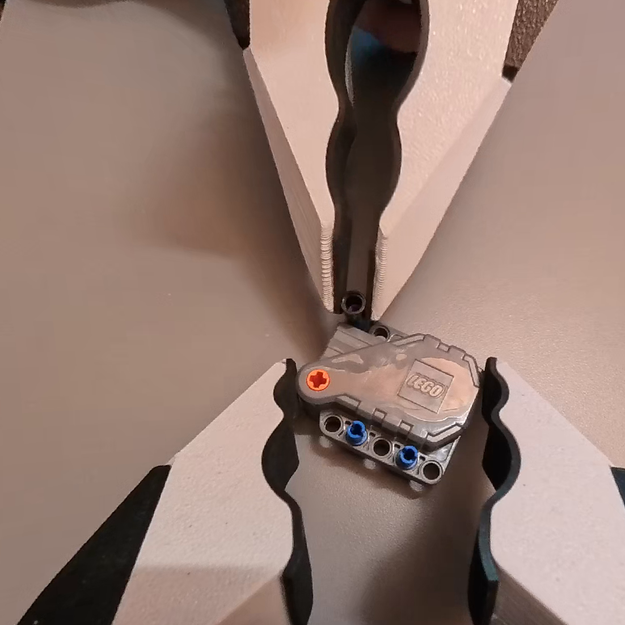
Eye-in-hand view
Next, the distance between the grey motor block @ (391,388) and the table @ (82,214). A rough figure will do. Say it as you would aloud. fourteen centimetres
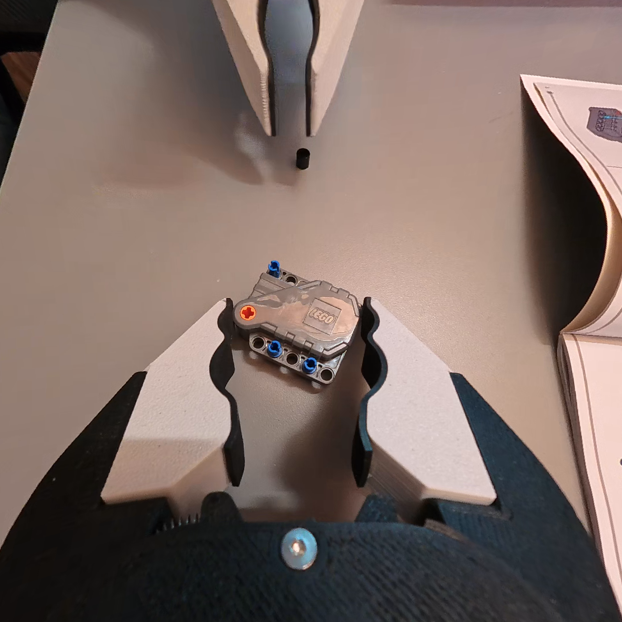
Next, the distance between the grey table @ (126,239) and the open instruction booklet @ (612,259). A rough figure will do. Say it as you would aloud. twenty-two centimetres
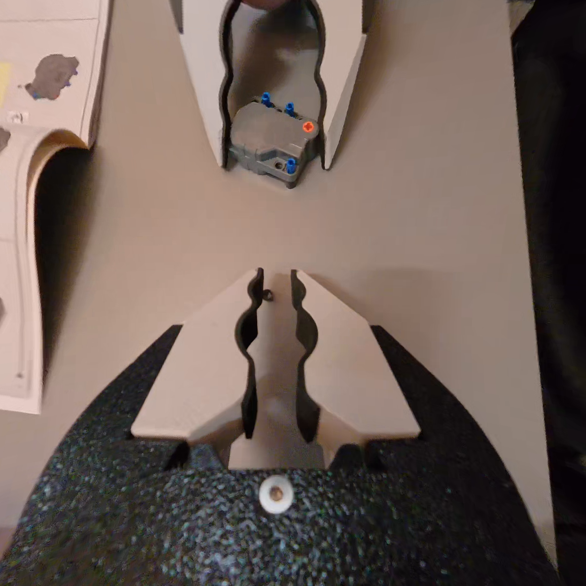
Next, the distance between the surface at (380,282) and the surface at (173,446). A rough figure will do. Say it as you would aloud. fifteen centimetres
